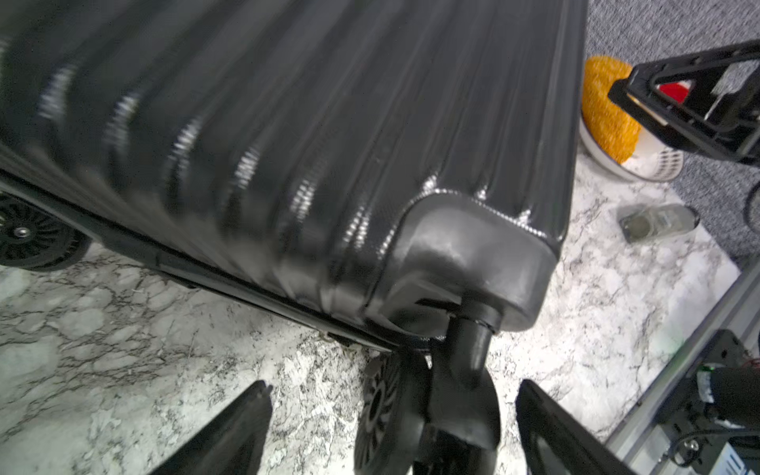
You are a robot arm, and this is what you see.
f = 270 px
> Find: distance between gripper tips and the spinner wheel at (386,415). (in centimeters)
It's 0.8 cm.
